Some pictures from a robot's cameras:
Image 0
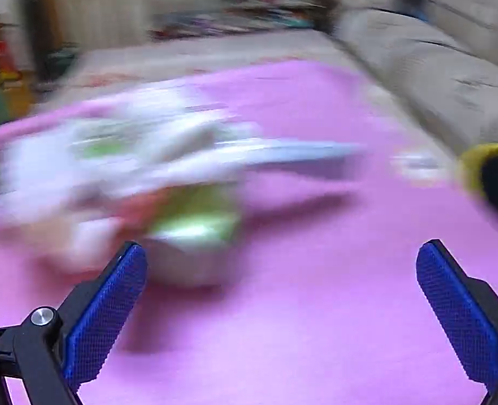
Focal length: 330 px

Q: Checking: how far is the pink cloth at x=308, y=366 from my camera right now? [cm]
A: 18.9 cm
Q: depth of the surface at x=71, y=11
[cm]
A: 214.2 cm
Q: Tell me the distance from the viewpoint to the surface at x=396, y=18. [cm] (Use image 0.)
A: 154.2 cm
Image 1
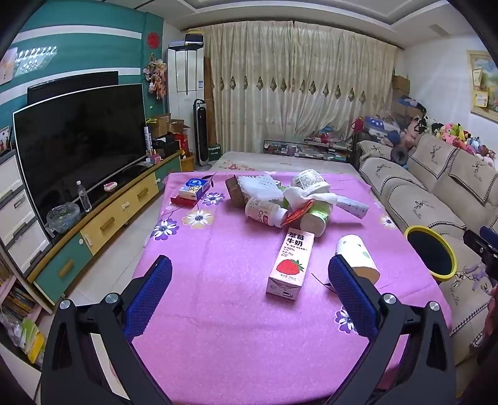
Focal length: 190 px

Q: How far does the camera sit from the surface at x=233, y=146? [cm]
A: 299.9 cm
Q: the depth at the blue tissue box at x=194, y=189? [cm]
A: 48.3 cm
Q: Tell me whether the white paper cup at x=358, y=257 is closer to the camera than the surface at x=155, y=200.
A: yes
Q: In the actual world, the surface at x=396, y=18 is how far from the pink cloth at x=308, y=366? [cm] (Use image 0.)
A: 193.2 cm
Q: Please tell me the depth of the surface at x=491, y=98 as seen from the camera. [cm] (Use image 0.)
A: 89.8 cm
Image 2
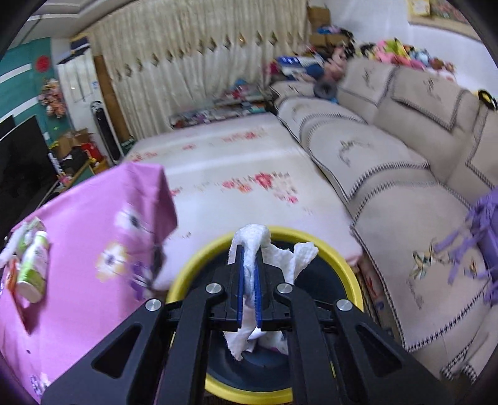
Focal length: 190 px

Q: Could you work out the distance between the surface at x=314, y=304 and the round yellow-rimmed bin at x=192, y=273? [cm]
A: 20.6 cm
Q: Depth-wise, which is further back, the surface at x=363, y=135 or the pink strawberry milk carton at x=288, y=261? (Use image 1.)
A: the surface at x=363, y=135
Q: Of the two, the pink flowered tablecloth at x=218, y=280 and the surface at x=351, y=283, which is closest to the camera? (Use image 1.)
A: the surface at x=351, y=283
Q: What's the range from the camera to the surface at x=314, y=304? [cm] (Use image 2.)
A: 6.5 cm
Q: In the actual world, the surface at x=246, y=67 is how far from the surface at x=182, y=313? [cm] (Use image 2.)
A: 274.7 cm
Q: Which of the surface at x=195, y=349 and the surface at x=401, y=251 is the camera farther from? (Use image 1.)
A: the surface at x=401, y=251
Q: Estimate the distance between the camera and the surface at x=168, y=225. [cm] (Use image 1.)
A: 39.9 cm
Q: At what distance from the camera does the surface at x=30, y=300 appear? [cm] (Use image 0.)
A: 21.4 cm
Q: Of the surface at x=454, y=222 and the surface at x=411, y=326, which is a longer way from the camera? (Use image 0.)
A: the surface at x=454, y=222
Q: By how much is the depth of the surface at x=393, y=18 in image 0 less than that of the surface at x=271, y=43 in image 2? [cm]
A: 30.2 cm
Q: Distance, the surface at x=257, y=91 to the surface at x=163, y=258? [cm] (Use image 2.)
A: 231.4 cm
